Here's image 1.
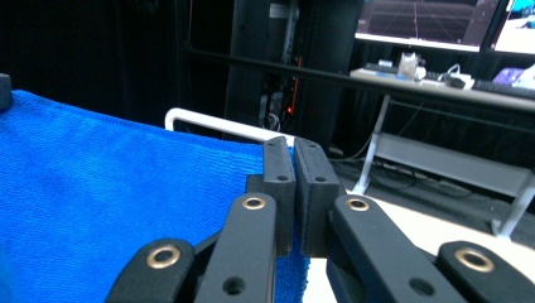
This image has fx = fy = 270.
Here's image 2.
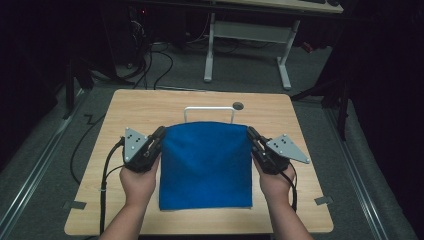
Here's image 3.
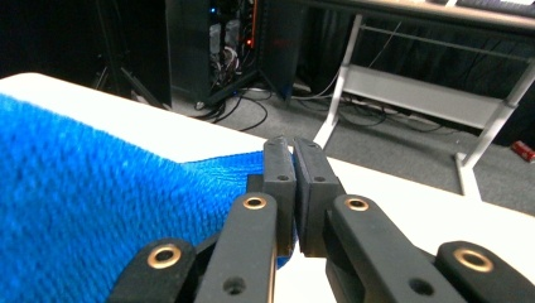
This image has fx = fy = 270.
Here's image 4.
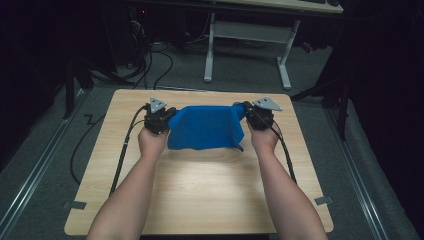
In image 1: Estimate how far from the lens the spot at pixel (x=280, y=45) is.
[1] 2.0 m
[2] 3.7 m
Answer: [1] 2.0 m
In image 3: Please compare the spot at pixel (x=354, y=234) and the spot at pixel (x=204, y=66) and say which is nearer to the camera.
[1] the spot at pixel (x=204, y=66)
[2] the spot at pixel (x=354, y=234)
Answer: [2] the spot at pixel (x=354, y=234)
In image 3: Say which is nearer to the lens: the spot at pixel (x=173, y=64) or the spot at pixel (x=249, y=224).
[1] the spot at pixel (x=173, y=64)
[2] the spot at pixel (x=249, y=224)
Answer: [2] the spot at pixel (x=249, y=224)
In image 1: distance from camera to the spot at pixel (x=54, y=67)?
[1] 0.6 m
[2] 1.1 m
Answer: [2] 1.1 m
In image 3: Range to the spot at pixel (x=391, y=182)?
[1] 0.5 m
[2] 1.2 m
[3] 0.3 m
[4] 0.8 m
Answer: [3] 0.3 m
